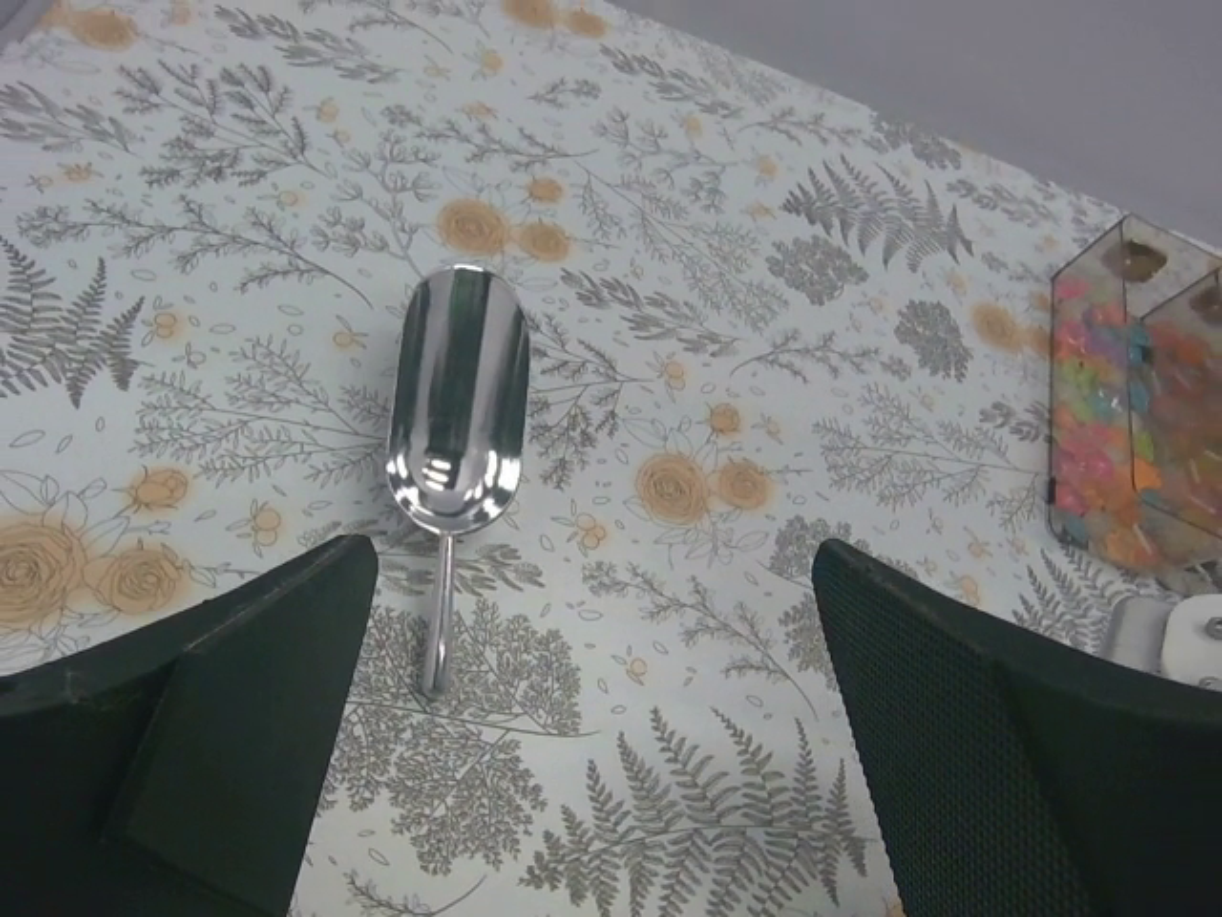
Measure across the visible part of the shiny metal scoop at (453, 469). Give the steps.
Physical size ~ 17.9 cm
Opposite edges: (433, 696), (471, 268)
Apparent size = sqrt((471 - 433)**2 + (696 - 268)**2) = 430 px
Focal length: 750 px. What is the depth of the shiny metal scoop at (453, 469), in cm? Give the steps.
Depth = focal length * physical size / apparent size = 750 * 17.9 / 430 = 31.2 cm
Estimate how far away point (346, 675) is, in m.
0.136
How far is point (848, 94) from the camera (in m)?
0.577
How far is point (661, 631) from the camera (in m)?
0.350
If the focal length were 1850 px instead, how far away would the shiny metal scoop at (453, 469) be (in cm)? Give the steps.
Depth = focal length * physical size / apparent size = 1850 * 17.9 / 430 = 77.0 cm
